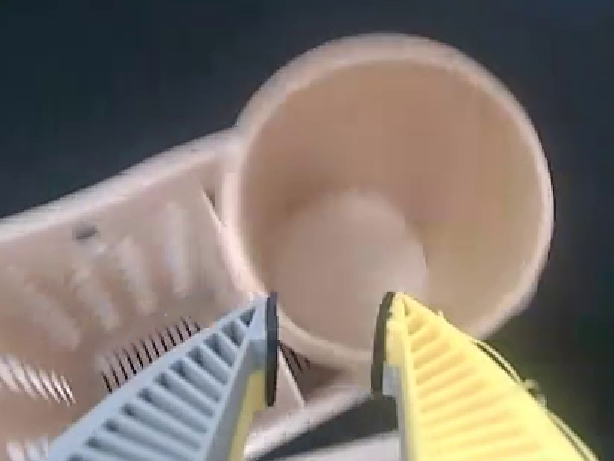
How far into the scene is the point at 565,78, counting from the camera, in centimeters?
39.3 cm
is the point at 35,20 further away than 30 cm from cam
yes
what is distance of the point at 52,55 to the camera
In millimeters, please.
369 mm
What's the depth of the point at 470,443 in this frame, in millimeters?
88 mm
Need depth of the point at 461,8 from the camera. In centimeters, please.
40.2 cm
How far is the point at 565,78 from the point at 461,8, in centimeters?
7.6 cm
